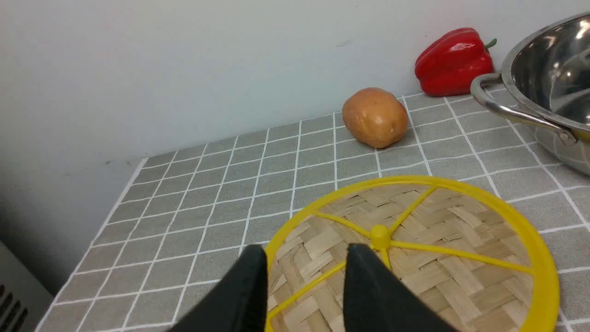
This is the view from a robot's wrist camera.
Give the 3D distance separating pixel (211,156) and pixel (270,63).
Answer: Straight line: 15.0 centimetres.
Tell me the distance from the viewpoint to pixel (211,156).
Answer: Estimated at 57.5 centimetres.
What depth does the camera see pixel (114,58) at?
Answer: About 55.6 centimetres from the camera.
Pixel (226,314) is how far from the camera?
Answer: Depth: 7.9 centimetres.
Find the distance between pixel (256,258) and the camera.
Answer: Estimated at 10.3 centimetres.
Okay, pixel (270,63) versus pixel (323,222): which one's closer to the camera?
Answer: That's pixel (323,222).
I'd like the distance from the camera to pixel (113,305).
Answer: Estimated at 38.2 centimetres.
